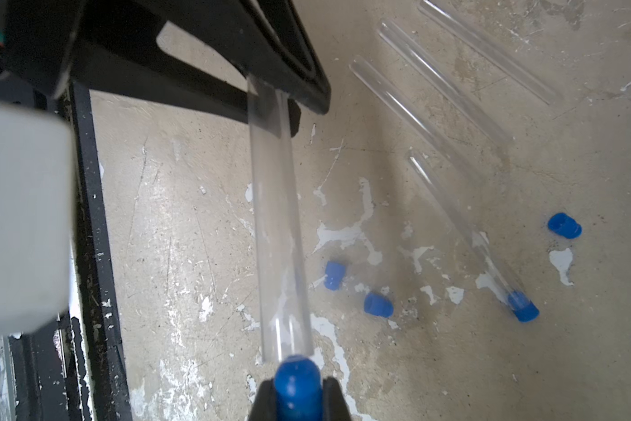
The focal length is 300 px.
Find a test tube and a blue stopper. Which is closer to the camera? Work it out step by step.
Test tube: at (508, 284), depth ≈ 25.7 cm
Blue stopper: at (297, 376), depth ≈ 8.5 cm
Depths: 8.5 < 25.7
Answer: blue stopper
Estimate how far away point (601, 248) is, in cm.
26.5
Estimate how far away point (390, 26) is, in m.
0.283
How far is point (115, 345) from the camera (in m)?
0.255
